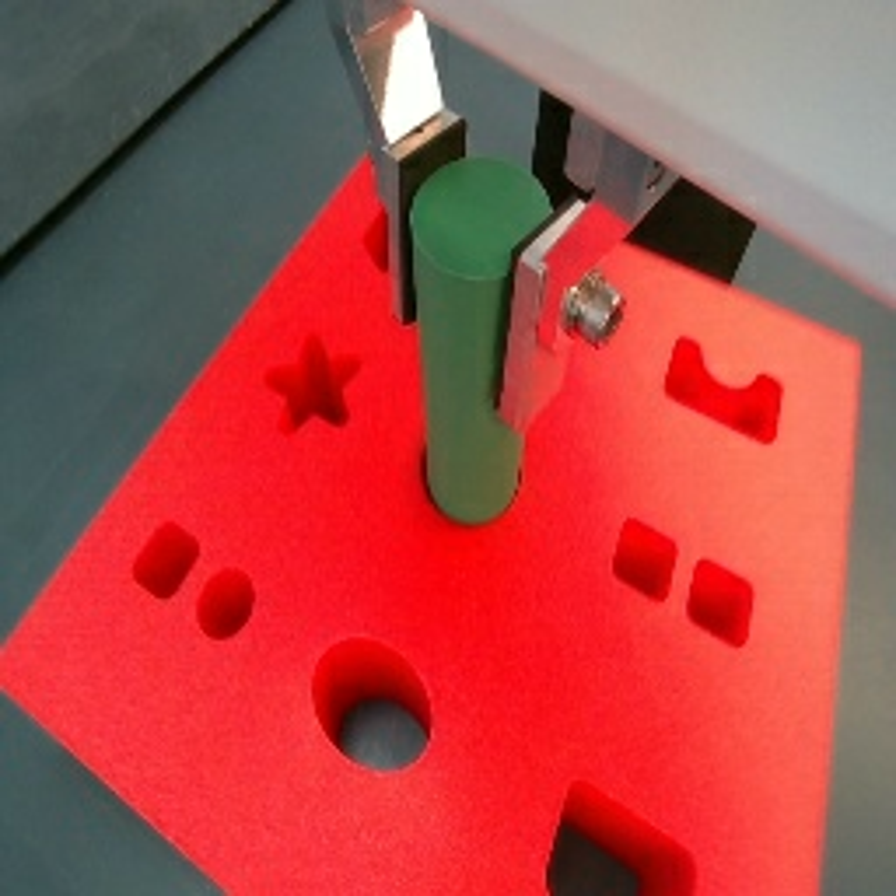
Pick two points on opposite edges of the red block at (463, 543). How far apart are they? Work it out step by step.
Physical size: about 24.4 cm
Edges: (100, 516), (840, 573)
Apparent size = sqrt((840 - 100)^2 + (573 - 516)^2) = 742 px
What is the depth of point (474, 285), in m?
0.118
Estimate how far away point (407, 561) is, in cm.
17.7
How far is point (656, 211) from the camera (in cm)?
28.9
